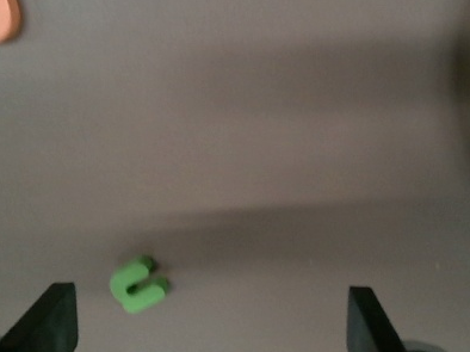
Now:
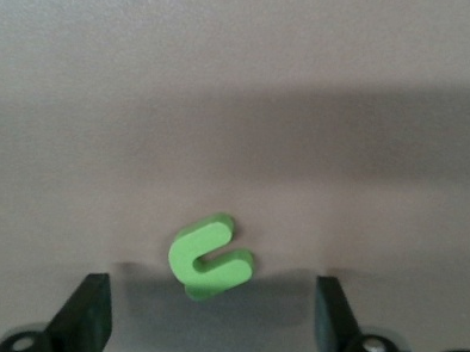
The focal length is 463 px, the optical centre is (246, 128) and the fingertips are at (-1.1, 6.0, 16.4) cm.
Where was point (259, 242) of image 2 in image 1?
[170, 272]
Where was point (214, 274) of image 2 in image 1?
[141, 296]
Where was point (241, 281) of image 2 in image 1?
[159, 299]
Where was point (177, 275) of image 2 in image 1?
[116, 297]
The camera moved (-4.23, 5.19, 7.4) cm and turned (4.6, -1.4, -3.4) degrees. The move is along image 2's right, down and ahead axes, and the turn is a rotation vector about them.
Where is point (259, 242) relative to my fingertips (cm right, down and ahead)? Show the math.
In image 1: (170, 272)
Lens distortion: small
Without the rotation = (170, 272) rotated by (-4.6, 1.4, 3.4) degrees = (170, 309)
Shift in x = 170 − 259 = -89 px
Pixels from centre = 170 − 246 = -76 px
Depth = (focal length × move right − pixels from centre × move ahead) ÷ shift = (463 × (-4.23) − (-76) × 7.4) ÷ (-89) = (-1958.49 − (-562.4)) ÷ (-89) = -1396.09 ÷ (-89) = 15.7 cm
Right of the camera = (x − centre x) × depth ÷ focal length = (259 − 246) × 15.7 ÷ 463 = 0.4 cm
Down from the camera = (y − centre y) × depth ÷ focal length = (242 − 128) × 15.7 ÷ 463 = 3.9 cm
Offset = (right, down, depth) − fingertips = (0.4, 3.9, 15.7) − (-1.1, 6.0, 16.4) = (1.5, -2.1, -0.7) cm
Is that point where the fingertips would close? no
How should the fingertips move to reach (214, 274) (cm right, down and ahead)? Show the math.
In image 1: (141, 296)
Lens distortion: small
Without the rotation = (141, 296) rotated by (-4.6, 1.4, 3.4) degrees = (138, 332)
Shift in x = 138 − 214 = -76 px
Pixels from centre = 138 − 246 = -108 px
Depth = (focal length × move right − pixels from centre × move ahead) ÷ shift = (463 × (-4.23) − (-108) × 7.4) ÷ (-76) = (-1958.49 − (-799.2)) ÷ (-76) = -1159.29 ÷ (-76) = 15.3 cm
Right of the camera = (x − centre x) × depth ÷ focal length = (214 − 246) × 15.3 ÷ 463 = -1.1 cm
Down from the camera = (y − centre y) × depth ÷ focal length = (274 − 128) × 15.3 ÷ 463 = 4.8 cm
Offset = (right, down, depth) − fingertips = (-1.1, 4.8, 15.3) − (-1.1, 6.0, 16.4) = (0.0, -1.2, -1.1) cm
Is that point where the fingertips would close? maybe
